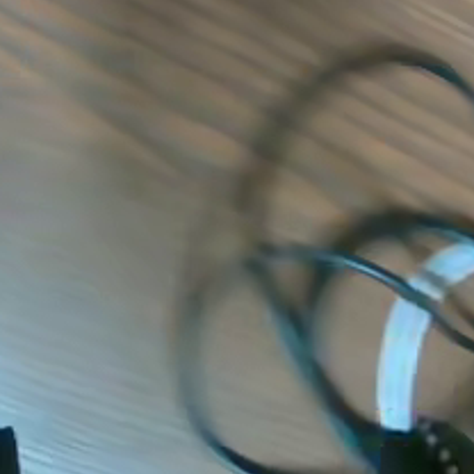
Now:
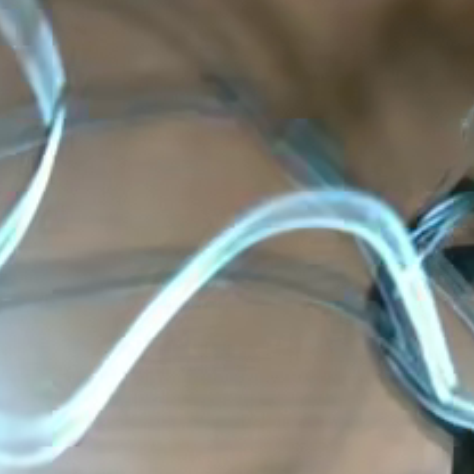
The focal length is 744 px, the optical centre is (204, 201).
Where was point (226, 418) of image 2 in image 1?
out of view
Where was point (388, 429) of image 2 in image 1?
out of view
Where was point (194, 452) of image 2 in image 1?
out of view
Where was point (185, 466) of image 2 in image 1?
out of view
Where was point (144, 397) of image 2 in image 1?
out of view
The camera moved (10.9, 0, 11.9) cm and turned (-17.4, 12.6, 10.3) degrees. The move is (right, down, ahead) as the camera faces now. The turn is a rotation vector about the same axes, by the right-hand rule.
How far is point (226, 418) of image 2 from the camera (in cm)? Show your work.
Match in image 1: out of view, so can't triangulate
Depth ≈ 28.0 cm
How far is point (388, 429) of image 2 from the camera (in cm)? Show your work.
Match in image 1: out of view, so can't triangulate
Depth ≈ 31.9 cm
